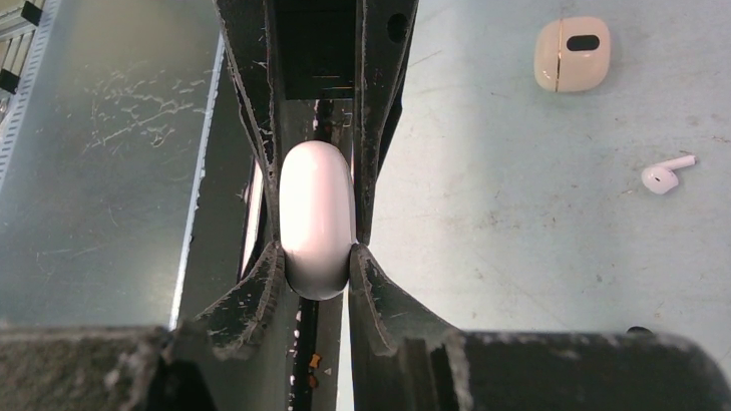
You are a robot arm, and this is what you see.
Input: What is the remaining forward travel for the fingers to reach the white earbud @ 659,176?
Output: About 3.6 in
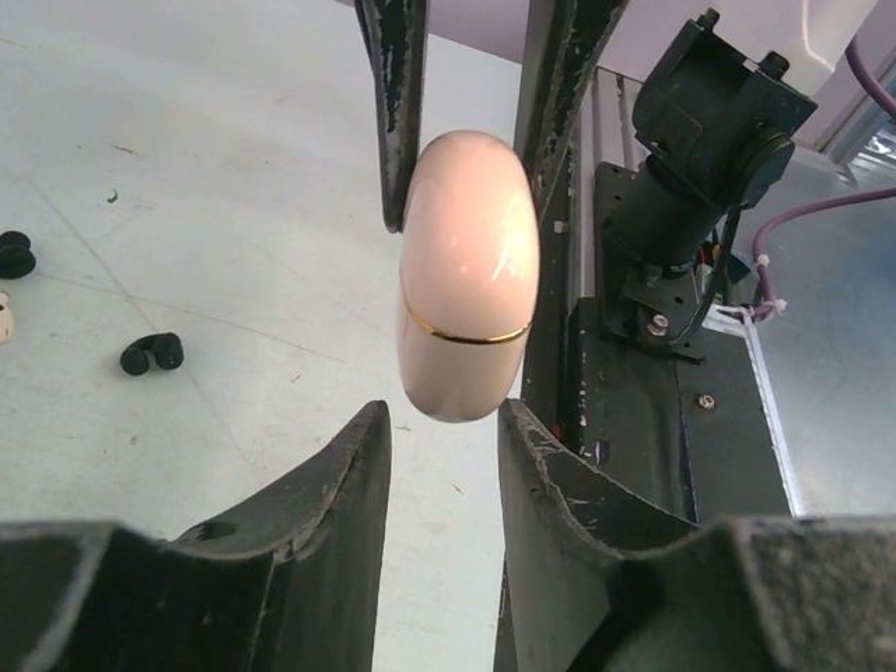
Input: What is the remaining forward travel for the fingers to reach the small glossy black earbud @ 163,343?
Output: About 3.6 in
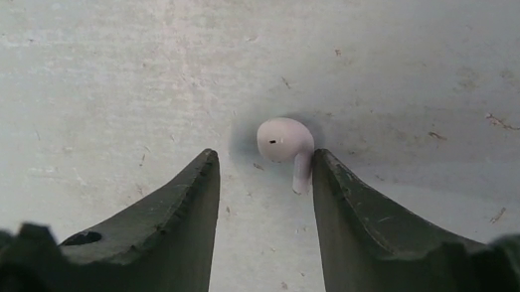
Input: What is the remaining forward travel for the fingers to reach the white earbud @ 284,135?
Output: About 0.2 in
